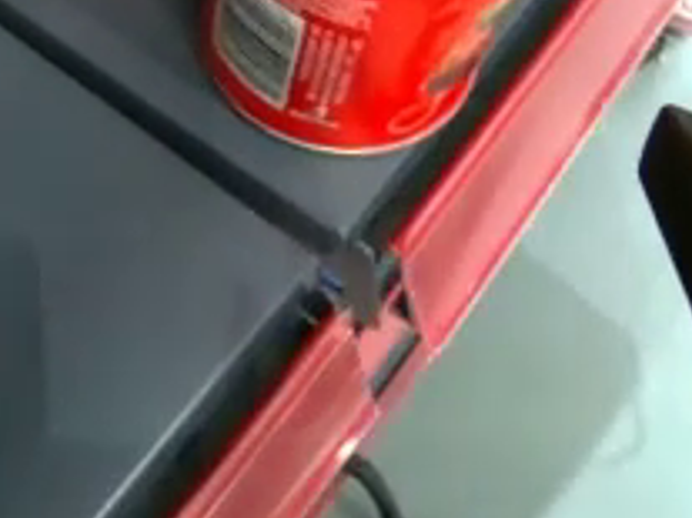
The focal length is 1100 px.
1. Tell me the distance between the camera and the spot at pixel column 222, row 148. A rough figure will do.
0.25 m
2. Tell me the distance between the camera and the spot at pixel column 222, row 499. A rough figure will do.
0.23 m
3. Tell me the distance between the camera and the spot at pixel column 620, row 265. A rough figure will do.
1.36 m
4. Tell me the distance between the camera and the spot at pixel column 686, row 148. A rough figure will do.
0.12 m
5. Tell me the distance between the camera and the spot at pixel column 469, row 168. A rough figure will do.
0.27 m
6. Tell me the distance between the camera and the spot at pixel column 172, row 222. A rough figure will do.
0.24 m
